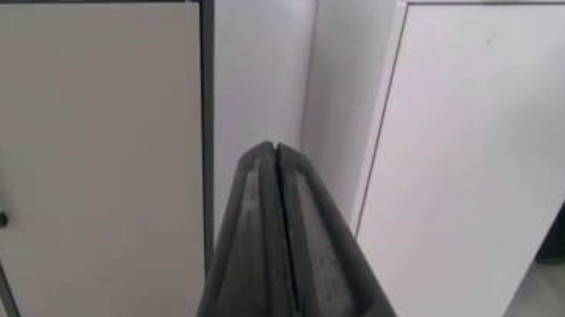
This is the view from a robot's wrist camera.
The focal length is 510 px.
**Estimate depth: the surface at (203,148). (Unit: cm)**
52.8 cm or so.

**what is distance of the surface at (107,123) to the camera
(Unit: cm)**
The camera is 49.8 cm from the surface at (107,123).

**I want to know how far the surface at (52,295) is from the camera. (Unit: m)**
0.614 m from the camera.

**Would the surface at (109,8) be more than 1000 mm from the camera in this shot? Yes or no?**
no

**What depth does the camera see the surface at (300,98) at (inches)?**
Its depth is about 32.1 in.

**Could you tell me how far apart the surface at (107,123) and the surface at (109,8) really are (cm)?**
Straight line: 11.5 cm.

